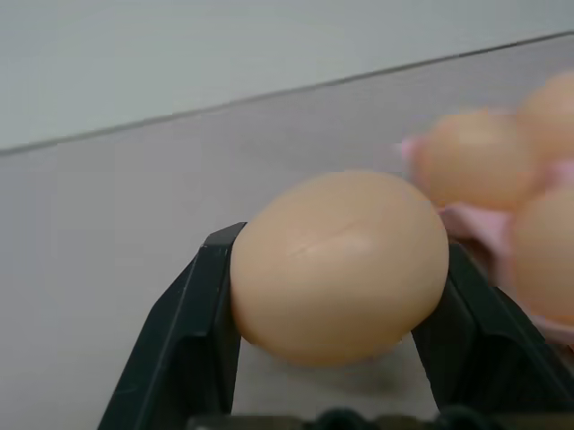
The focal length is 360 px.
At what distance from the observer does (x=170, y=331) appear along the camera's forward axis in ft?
0.20

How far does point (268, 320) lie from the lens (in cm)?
6.7

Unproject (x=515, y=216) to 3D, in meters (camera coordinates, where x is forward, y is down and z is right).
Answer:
(0.105, 0.000, 0.068)

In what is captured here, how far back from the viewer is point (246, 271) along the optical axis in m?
0.07

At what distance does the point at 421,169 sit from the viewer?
0.408ft

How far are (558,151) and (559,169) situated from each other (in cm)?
1.2

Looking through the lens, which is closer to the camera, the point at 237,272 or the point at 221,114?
the point at 237,272

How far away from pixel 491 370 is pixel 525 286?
0.130ft

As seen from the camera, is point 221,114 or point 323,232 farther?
point 221,114

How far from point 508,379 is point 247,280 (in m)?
0.05

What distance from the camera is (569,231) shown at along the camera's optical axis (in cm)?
8.8

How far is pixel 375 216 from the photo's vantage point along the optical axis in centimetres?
6.7

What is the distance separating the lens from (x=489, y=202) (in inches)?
4.55

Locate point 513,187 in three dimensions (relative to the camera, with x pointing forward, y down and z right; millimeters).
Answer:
(116, -10, 75)

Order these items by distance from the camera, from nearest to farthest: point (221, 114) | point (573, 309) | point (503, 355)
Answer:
point (503, 355) < point (573, 309) < point (221, 114)

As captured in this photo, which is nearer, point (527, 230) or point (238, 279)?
point (238, 279)

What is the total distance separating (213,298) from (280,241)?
1.6 cm

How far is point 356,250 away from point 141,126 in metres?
0.17

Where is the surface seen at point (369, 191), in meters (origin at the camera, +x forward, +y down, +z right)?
(0.071, -0.005, 0.017)

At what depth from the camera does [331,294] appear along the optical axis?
0.208ft

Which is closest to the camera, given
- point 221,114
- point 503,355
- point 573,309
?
point 503,355

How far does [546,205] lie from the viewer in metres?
0.10
